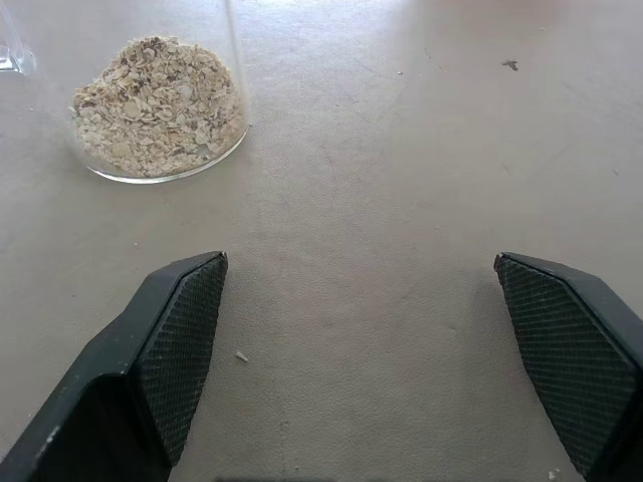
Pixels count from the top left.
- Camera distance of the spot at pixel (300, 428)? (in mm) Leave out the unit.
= 84
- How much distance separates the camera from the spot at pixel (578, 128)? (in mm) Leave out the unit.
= 148
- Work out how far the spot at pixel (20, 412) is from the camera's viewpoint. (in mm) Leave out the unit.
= 85
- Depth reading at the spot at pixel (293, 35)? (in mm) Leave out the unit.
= 186
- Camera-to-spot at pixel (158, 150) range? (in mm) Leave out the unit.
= 124
